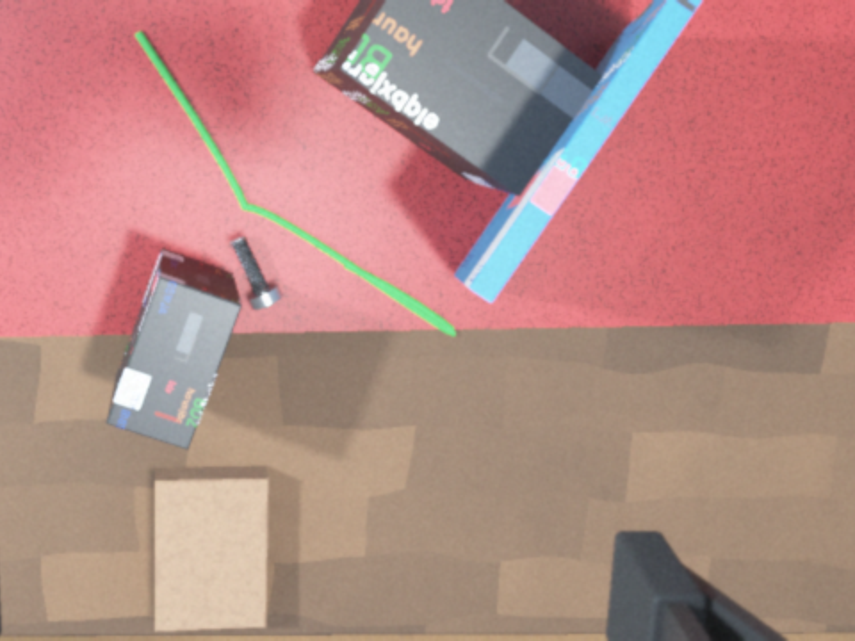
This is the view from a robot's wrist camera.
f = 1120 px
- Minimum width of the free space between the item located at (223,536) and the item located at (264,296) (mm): 74
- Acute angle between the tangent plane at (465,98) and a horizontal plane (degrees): 0
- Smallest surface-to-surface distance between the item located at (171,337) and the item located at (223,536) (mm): 33
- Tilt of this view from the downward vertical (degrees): 17
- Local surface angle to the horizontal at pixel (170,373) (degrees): 0
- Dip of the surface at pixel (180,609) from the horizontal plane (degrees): 0
